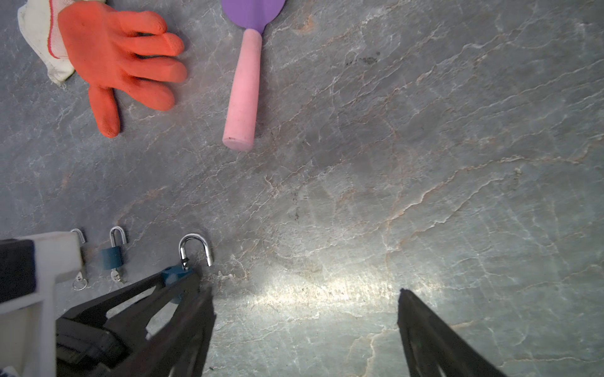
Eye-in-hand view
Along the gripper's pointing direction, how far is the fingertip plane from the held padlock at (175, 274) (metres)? 0.097
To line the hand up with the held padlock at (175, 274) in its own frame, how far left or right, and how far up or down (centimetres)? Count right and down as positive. [-13.5, 9.4]
